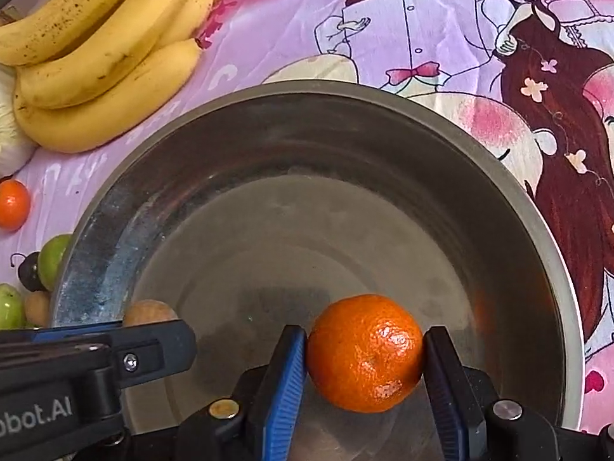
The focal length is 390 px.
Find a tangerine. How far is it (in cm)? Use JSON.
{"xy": [365, 345], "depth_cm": 10.9}
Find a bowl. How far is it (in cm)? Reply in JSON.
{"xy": [277, 202], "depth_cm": 18.1}
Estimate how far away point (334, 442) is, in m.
0.14
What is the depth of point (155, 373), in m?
0.11
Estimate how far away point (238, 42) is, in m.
0.23
